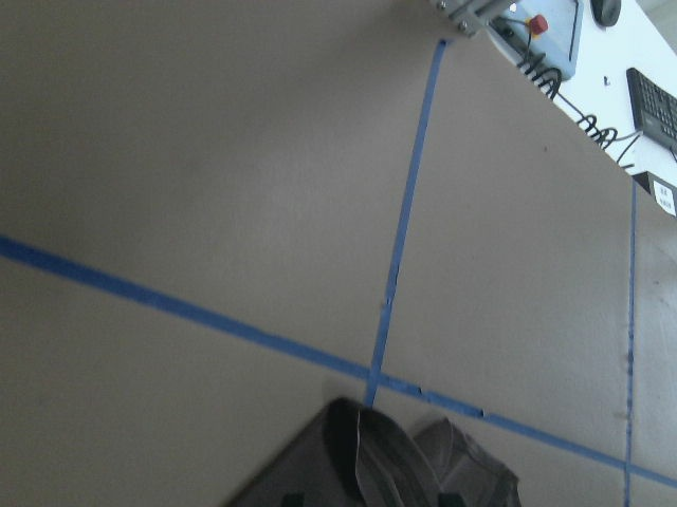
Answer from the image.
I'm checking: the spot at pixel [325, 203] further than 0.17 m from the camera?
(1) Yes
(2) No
(1)
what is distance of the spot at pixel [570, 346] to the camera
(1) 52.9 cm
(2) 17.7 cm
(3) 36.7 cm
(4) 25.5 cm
(1)
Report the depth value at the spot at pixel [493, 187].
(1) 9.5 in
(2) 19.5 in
(2)
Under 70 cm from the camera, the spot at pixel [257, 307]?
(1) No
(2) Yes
(2)
